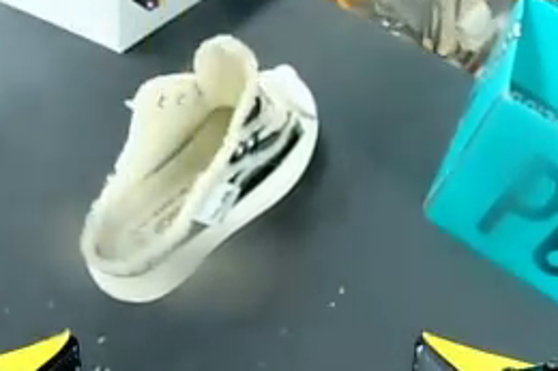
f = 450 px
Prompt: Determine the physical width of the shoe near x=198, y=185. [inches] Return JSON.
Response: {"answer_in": 5}

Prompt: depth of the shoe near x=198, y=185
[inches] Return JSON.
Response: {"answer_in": 12}

